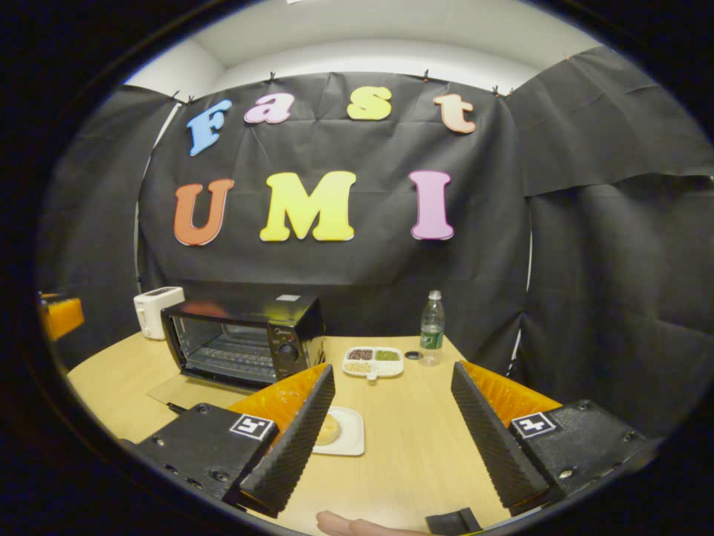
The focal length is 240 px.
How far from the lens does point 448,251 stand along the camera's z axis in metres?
0.850

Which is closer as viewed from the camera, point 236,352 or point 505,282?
point 236,352

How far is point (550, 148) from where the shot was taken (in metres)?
0.594

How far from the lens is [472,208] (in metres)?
0.844

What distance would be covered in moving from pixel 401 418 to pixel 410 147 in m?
1.002

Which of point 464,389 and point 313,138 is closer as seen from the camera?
point 464,389

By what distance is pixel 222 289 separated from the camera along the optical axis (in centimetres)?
85.5

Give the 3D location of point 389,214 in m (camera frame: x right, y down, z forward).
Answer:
(0.115, -0.224, 0.848)

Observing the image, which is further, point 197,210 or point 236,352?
point 197,210

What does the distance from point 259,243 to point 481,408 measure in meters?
0.911

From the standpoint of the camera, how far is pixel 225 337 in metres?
0.632

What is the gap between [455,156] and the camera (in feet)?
2.676

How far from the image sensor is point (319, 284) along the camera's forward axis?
2.835 feet

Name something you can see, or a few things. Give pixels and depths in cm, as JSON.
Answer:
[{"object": "divided white dish", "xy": [372, 361], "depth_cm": 62.4}, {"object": "plastic bottle", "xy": [432, 327], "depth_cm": 57.3}, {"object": "white plate", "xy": [349, 435], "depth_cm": 33.0}]

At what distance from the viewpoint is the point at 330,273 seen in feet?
2.837

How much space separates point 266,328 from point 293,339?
0.055 metres

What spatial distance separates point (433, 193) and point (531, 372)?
91.9cm

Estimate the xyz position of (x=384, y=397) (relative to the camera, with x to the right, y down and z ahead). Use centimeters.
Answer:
(5.2, 33.1, 46.8)
